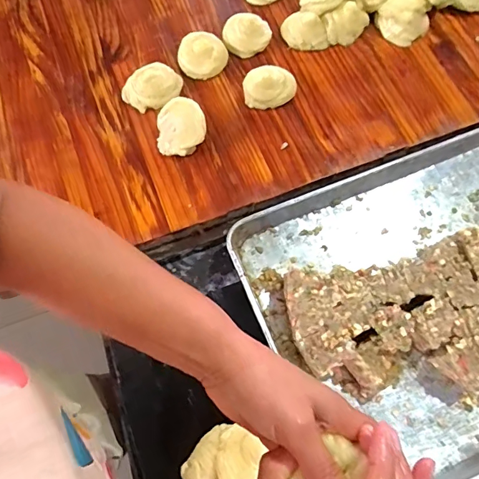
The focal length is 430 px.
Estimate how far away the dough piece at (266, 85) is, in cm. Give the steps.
Opposite edges: (242, 87), (297, 87)
Actual size ≈ 8.6 cm
Apparent size = 297 - 242 = 55 px
Distance = focal length · actual size / apparent size = 430 · 8.6 / 55 = 67.2 cm
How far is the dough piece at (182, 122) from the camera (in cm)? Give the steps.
Opposite edges: (180, 96), (180, 156)
Actual size ≈ 9.0 cm
Apparent size = 156 - 96 = 60 px
Distance = focal length · actual size / apparent size = 430 · 9.0 / 60 = 64.5 cm
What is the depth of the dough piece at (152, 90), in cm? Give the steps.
Opposite edges: (126, 103), (174, 70)
Actual size ≈ 9.3 cm
Apparent size = √((174 - 126)² + (103 - 70)²) = 58 px
Distance = focal length · actual size / apparent size = 430 · 9.3 / 58 = 68.9 cm
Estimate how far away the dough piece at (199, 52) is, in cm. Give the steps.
Opposite edges: (177, 55), (228, 55)
Actual size ≈ 8.5 cm
Apparent size = 228 - 177 = 51 px
Distance = focal length · actual size / apparent size = 430 · 8.5 / 51 = 71.7 cm
